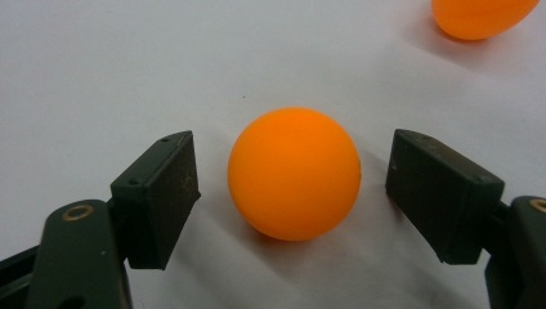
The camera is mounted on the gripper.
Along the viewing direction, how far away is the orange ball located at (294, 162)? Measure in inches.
Somewhere near 2.9 in.
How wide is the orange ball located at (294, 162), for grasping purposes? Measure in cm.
roughly 3.7 cm
